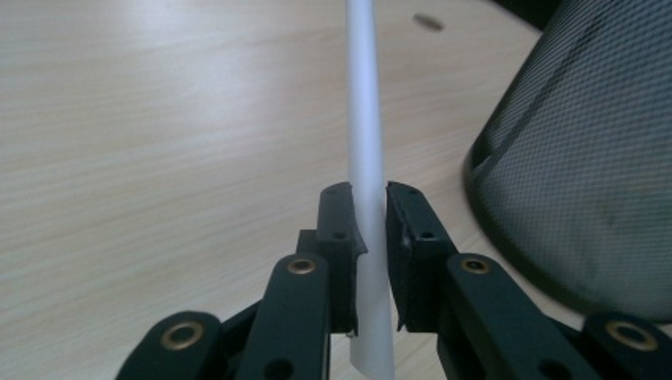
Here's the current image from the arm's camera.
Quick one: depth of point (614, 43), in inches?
6.4 in

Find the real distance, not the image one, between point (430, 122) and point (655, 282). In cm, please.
20.0 cm

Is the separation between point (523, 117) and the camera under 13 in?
yes

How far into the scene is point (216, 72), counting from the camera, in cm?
29.1 cm

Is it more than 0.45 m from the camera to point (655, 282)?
no

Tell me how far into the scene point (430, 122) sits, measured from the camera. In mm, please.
328 mm

